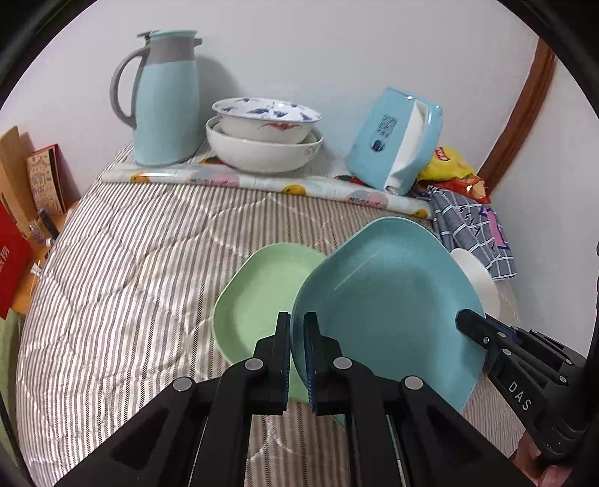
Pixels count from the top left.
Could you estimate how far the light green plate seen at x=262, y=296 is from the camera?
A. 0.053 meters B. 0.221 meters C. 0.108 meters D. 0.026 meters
B
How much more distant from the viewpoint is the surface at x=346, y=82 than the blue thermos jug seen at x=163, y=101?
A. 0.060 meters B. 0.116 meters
B
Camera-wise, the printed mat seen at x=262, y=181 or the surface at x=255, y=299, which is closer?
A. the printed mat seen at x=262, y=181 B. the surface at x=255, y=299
B
